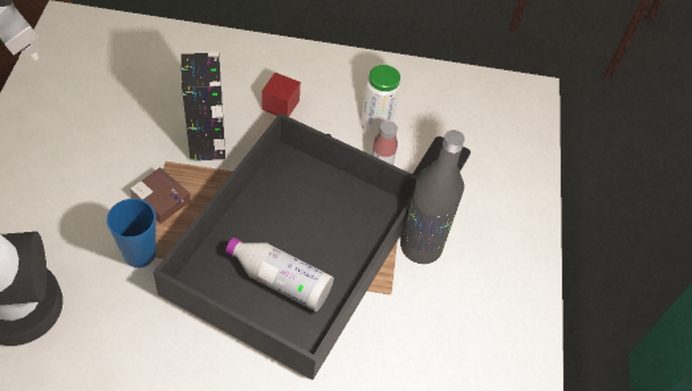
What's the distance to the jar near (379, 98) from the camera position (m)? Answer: Its depth is about 1.50 m.
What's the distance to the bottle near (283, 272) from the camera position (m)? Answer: Its depth is about 1.32 m.
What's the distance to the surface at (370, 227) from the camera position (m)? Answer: Its depth is about 1.46 m.
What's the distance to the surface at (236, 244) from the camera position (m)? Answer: Its depth is about 1.36 m.
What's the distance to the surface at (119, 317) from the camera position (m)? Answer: Its depth is about 1.32 m.
